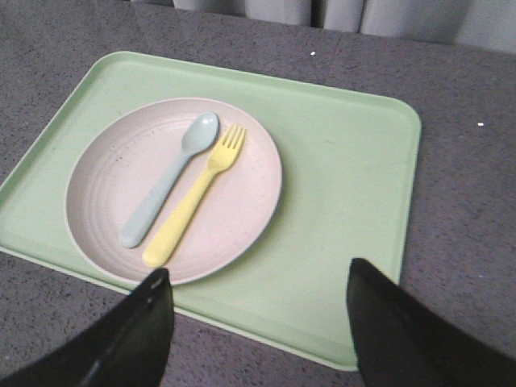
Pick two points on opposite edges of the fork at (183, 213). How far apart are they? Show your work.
True size ≈ 16.2 cm
Edges: (149, 265), (242, 127)
Size in the image = √((242 - 149)² + (265 - 127)²) = 166 px
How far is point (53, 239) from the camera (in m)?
0.36
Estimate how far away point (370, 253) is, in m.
0.33
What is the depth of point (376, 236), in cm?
34.1
